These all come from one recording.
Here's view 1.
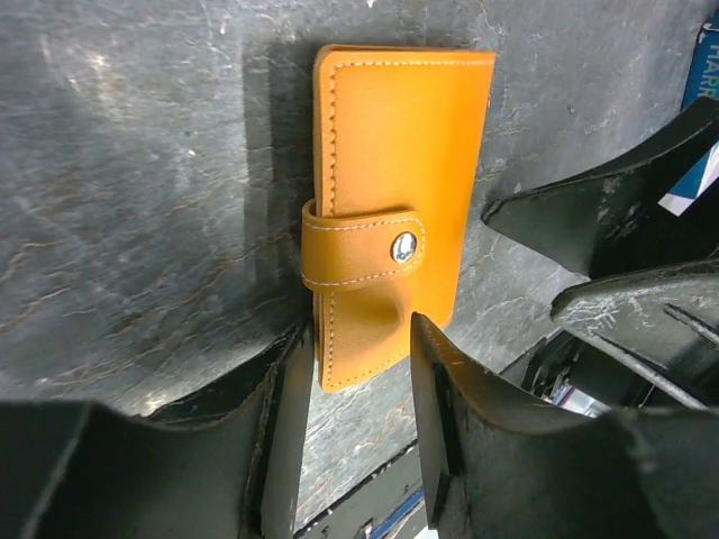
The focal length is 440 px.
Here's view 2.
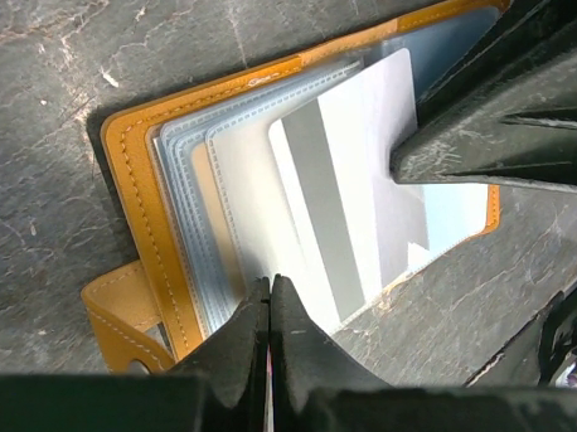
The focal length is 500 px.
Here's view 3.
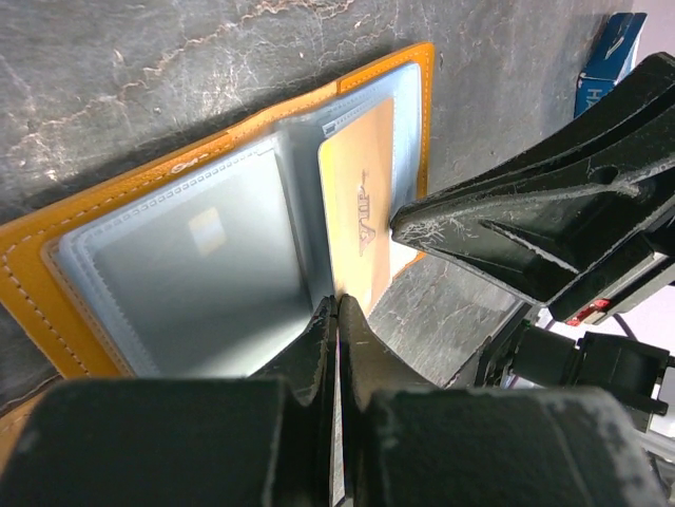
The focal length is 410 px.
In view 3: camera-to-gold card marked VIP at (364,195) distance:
145 millimetres
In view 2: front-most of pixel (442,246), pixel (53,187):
Pixel (53,187)
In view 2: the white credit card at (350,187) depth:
160 millimetres
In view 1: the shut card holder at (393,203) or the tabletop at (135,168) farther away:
The shut card holder
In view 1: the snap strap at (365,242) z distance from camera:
123 millimetres
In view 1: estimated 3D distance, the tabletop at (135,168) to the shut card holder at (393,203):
68 millimetres
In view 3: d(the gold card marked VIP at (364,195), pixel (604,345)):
389 millimetres
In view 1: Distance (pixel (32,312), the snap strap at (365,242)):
78 millimetres
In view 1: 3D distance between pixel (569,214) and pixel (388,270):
122 millimetres
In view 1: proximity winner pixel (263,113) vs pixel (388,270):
Pixel (263,113)
